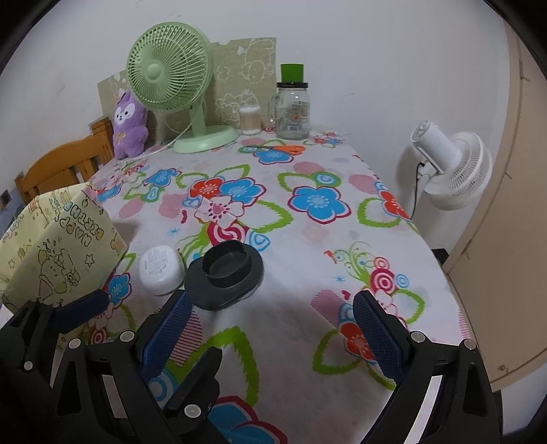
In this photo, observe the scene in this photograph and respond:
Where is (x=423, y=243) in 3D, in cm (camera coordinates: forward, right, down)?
(20.6, 18.3, 1.1)

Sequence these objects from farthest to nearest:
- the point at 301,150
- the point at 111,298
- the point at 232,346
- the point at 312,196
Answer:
the point at 301,150 > the point at 312,196 > the point at 111,298 > the point at 232,346

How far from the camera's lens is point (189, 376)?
77mm

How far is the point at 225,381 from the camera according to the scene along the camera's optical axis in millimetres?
118

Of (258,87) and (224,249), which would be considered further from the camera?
(258,87)

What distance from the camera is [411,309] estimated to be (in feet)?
0.485

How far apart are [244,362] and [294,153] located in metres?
0.366

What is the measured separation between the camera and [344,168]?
0.341 m

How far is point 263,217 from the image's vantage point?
24.7cm

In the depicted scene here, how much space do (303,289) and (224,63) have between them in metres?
0.598

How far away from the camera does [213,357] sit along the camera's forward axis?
95 millimetres

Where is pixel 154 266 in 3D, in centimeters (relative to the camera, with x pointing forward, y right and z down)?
(17.1, -10.8, 3.0)

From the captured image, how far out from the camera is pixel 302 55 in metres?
0.418

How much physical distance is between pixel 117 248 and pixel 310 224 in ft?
0.746

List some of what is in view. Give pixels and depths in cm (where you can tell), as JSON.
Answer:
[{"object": "wooden chair", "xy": [65, 163]}, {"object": "yellow paper-covered box", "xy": [57, 242]}, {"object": "white round plastic case", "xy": [160, 270], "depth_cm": 16.8}, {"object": "black round ashtray", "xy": [225, 273], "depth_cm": 16.9}]

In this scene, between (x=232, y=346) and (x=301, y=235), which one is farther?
(x=301, y=235)

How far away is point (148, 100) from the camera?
32.6 cm

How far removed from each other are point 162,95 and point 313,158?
0.333m
